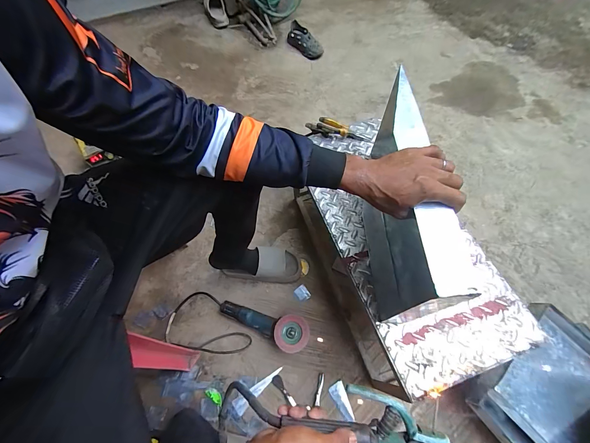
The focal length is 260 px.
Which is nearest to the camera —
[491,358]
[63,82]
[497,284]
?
[63,82]

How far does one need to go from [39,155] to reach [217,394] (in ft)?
2.473

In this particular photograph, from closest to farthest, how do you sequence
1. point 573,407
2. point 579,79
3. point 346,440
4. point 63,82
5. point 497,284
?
point 63,82
point 346,440
point 497,284
point 573,407
point 579,79

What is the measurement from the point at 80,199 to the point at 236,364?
62.0cm

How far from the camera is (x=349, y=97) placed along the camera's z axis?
4.389 ft

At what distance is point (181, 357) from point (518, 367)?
0.864 metres

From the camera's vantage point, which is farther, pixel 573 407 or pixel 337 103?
pixel 337 103

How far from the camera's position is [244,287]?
88.6 cm

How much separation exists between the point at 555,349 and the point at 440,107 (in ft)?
3.570

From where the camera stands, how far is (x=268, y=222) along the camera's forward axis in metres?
1.000

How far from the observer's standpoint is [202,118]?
32.9cm

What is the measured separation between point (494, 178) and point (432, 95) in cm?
54.2

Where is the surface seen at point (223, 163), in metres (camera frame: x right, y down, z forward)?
(-0.099, -0.081, 0.360)

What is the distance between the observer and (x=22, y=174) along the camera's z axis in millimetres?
220

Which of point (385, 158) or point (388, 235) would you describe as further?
point (388, 235)

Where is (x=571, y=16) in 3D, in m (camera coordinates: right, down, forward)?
(1.748, -1.296, 1.630)

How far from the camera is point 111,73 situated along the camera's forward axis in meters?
0.230

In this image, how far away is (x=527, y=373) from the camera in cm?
61.5

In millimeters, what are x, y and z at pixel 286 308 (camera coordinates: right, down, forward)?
(-28, 288, 852)

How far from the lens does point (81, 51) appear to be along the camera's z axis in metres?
0.209

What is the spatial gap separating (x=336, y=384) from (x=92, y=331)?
0.628m

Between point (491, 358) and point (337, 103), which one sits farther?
point (337, 103)

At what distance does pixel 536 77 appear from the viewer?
1329 mm
